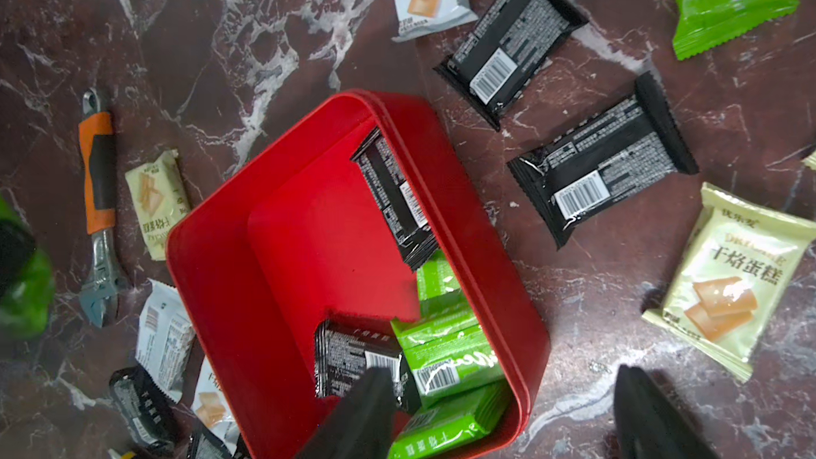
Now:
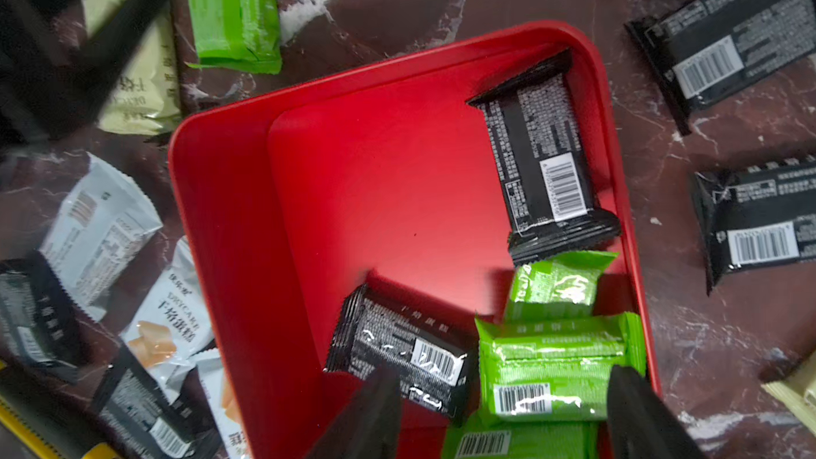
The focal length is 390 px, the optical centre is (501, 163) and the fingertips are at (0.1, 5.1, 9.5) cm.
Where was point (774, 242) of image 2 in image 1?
[588, 191]
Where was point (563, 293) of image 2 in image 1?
[450, 283]
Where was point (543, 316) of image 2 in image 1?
[442, 306]
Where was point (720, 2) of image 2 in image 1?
[483, 27]
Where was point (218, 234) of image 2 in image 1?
[210, 306]
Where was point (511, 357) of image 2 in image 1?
[418, 344]
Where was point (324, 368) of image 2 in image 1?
[318, 395]
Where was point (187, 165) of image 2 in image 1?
[181, 265]
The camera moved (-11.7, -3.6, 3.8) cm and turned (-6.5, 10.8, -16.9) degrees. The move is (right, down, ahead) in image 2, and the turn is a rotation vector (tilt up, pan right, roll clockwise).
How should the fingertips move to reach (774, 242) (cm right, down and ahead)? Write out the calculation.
Match in image 1: (588, 191)
Lens distortion: small
Corrected for the turn = (588, 191) rotated by (6.5, -10.8, 16.9) degrees = (509, 160)
Shift in x = 509 - 774 = -265 px
Pixels from centre = 509 - 501 = 8 px
Depth = (focal length * move right - pixels from centre * move ahead) / shift = (390 * (-11.7) - 8 * 3.8) / (-265) = (-4563 - 30.4) / (-265) = -4593.4 / (-265) = 17.3 cm
Right of the camera ≈ 12.2 cm
Down from the camera ≈ 3.2 cm
Offset = (right, down, depth) - fingertips = (12.2, 3.2, 17.3) - (0.1, 5.1, 9.5) = (12.1, -1.9, 7.8) cm
Would closing now pinch that exact spot? no
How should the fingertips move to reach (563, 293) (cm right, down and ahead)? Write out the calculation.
Match in image 1: (450, 283)
Lens distortion: small
Corrected for the turn = (450, 283) rotated by (6.5, -10.8, 16.9) degrees = (348, 210)
Shift in x = 348 - 563 = -215 px
Pixels from centre = 348 - 501 = -153 px
Depth = (focal length * move right - pixels from centre * move ahead) / shift = (390 * (-11.7) - (-153) * 3.8) / (-215) = (-4563 - (-581.4)) / (-215) = -3981.6 / (-215) = 18.5 cm
Right of the camera ≈ 3.0 cm
Down from the camera ≈ 5.7 cm
Offset = (right, down, depth) - fingertips = (3.0, 5.7, 18.5) - (0.1, 5.1, 9.5) = (2.9, 0.6, 9.0) cm
Would closing now pinch that exact spot? no
